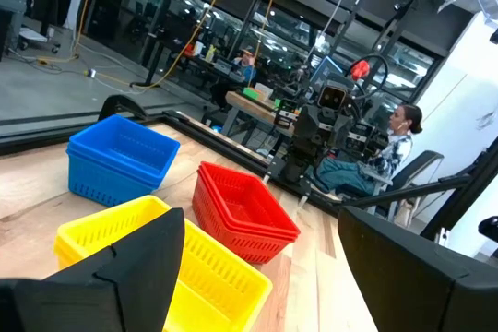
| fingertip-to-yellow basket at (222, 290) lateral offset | Left by 2.2 centimeters |
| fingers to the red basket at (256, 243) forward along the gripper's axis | 23.2 centimeters |
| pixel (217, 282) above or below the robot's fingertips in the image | Below |
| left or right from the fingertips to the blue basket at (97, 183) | Left |
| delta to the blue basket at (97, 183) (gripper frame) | Left by 17.7 centimeters / down by 8.3 centimeters / forward by 23.6 centimeters |
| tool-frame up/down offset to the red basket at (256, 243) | Down by 16.6 centimeters |
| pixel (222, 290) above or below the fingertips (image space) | Below |
